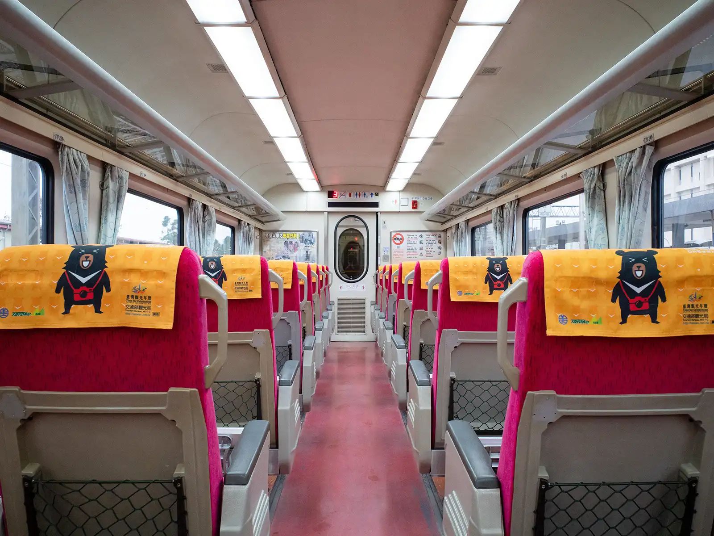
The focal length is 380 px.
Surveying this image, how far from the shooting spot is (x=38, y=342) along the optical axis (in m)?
1.00

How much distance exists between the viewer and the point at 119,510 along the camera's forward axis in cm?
112

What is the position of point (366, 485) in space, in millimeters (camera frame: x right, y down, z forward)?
(60, 1426, 2467)

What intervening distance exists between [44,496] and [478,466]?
4.24 ft

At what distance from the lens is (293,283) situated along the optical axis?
2.89 m

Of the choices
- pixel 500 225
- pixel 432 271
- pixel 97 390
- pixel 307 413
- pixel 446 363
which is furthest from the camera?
pixel 500 225

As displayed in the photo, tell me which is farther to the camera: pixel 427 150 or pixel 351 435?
pixel 427 150

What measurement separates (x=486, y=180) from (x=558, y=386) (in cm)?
414

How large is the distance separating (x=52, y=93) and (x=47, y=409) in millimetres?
2678

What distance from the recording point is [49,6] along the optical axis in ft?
8.05

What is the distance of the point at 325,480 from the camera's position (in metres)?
2.52

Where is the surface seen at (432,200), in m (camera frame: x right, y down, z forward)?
(1.75, -1.56, 8.74)

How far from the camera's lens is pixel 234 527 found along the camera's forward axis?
3.62ft

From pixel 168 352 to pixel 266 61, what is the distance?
313 cm

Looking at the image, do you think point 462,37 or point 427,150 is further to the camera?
point 427,150

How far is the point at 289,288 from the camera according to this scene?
114 inches

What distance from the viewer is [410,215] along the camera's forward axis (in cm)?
884

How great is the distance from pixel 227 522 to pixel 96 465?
411 millimetres

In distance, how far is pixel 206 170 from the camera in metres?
4.29

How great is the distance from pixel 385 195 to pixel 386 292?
3369mm

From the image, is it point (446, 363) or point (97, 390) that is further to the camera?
point (446, 363)

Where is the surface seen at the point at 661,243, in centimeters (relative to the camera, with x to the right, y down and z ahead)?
(261, -21, 322)

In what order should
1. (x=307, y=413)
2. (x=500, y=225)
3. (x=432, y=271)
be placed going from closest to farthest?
(x=432, y=271) → (x=307, y=413) → (x=500, y=225)
